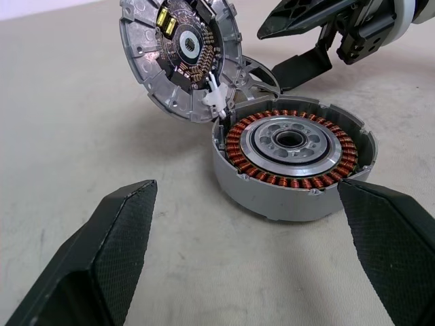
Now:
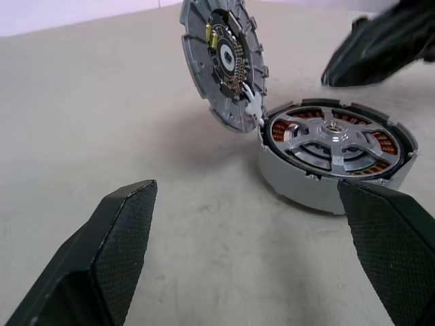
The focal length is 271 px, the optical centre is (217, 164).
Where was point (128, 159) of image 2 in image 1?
[78, 165]
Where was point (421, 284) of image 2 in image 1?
on the gripper
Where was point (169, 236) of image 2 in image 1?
hidden
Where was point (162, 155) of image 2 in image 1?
[115, 158]
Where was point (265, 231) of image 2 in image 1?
[225, 235]
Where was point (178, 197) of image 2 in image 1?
hidden
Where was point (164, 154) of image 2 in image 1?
[117, 156]
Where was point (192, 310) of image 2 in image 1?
out of view
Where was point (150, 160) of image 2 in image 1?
[102, 164]
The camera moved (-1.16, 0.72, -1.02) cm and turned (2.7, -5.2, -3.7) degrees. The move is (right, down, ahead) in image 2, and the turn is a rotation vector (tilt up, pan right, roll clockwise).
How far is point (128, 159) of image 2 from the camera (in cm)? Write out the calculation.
Same point in image 1: (78, 165)
Lens distortion: small
Without the rotation = (78, 165) rotated by (-2.7, 5.2, 3.7) degrees = (107, 170)
Disparity in x = 107 − 128 = -21 px
Pixels from centre = 107 − 217 = -110 px
Depth = (focal length × move right − pixels from centre × move ahead) / disparity = (271 × (-1.16) − (-110) × (-1.02)) / (-21) = (-314.36 − 112.2) / (-21) = -426.56 / (-21) = 20.3 cm
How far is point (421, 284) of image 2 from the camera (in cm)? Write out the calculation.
Same point in image 1: it moves with the camera, so can't triangulate
Estimated depth ≈ 6.2 cm
